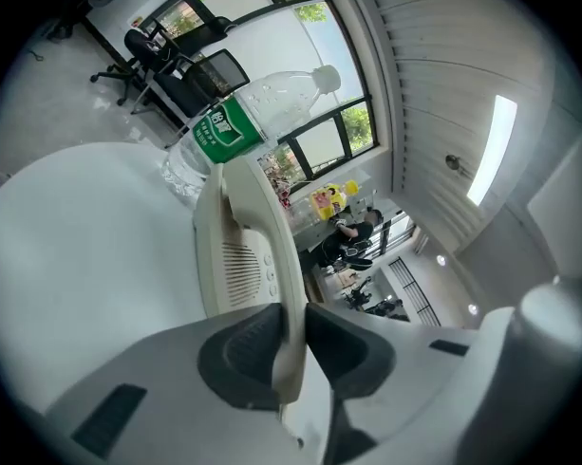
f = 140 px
From where the camera stands, is the point at x=353, y=285 or the point at x=363, y=186 closer? The point at x=363, y=186
I want to know how far the point at x=289, y=107 is from the camera. 0.12 m
Which sits further from the lens, the point at x=403, y=295 or the point at x=310, y=102? The point at x=403, y=295
Tell me if the point at x=324, y=146 is beyond 4 m from the camera. Reply YES or NO. NO
What depth does the camera see the point at x=209, y=290 at? 0.11 m
